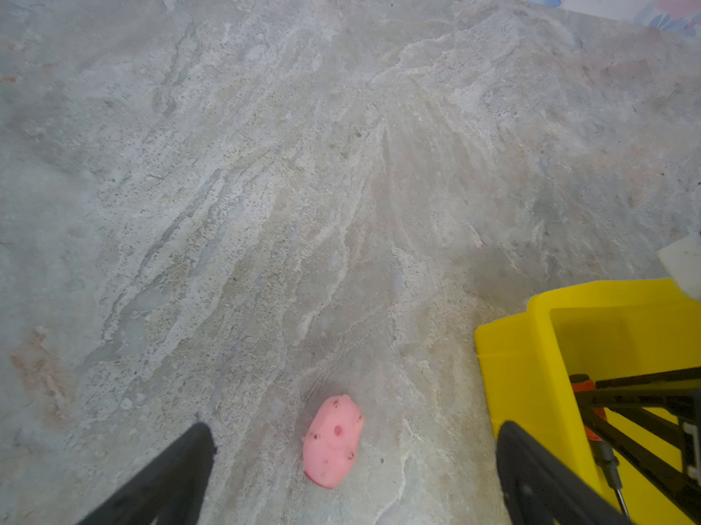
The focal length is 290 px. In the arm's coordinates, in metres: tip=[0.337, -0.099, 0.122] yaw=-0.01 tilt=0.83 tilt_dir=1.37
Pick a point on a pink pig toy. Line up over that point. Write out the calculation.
Pink pig toy: at (331, 440)
Spot straight below the gripper: (323, 413)
Gap right in the picture: about 0.004 m
Gap up in the picture: about -0.013 m
Picture right, in the arm's axes = (cos(yaw), sin(yaw)) = (cos(-0.01), sin(-0.01)) = (1.000, -0.010)
Picture up, in the arm's axes = (-sin(yaw), cos(yaw)) = (0.010, 1.000)
Move = gap right * picture right + gap up * picture up = 0.004 * (1.000, -0.010) + (-0.013) * (0.010, 1.000) = (0.004, -0.013) m
New position = tip + move = (0.337, -0.099) + (0.004, -0.013) = (0.341, -0.112) m
Length of the move = sqrt(0.004^2 + (-0.013)^2) = 0.014 m
Lined up before moving (within 0.02 m)? 0.014 < 0.02, so yes
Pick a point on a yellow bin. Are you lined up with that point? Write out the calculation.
Yellow bin: at (608, 329)
Spot straight below the gripper: (323, 413)
Gap right in the picture: about 0.252 m
Gap up in the picture: about 0.055 m
Picture right, in the arm's axes = (cos(yaw), sin(yaw)) = (cos(-0.01), sin(-0.01)) = (1.000, -0.010)
Picture up, in the arm's axes = (-sin(yaw), cos(yaw)) = (0.010, 1.000)
Move = gap right * picture right + gap up * picture up = 0.252 * (1.000, -0.010) + 0.055 * (0.010, 1.000) = (0.253, 0.052) m
New position = tip + move = (0.337, -0.099) + (0.253, 0.052) = (0.590, -0.047) m
Length of the move = sqrt(0.253^2 + 0.052^2) = 0.258 m
Lined up (within 0.02 m)? 0.258 >= 0.02, so no
